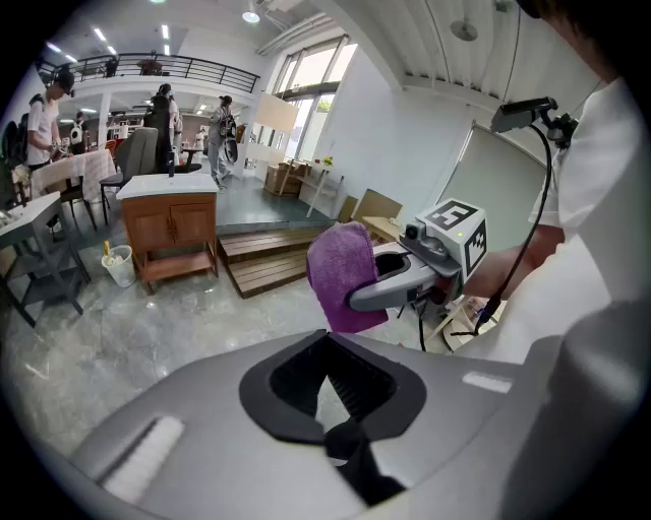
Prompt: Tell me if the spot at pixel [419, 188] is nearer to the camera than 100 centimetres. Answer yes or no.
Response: No.

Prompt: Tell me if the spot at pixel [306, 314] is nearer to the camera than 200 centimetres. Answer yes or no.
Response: Yes.

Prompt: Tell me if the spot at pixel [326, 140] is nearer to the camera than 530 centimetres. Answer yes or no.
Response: Yes.

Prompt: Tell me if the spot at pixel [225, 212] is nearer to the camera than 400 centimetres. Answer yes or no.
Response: Yes.

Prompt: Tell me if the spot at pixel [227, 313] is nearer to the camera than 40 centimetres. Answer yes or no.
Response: No.

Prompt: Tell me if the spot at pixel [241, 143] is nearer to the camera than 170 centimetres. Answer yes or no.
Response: No.

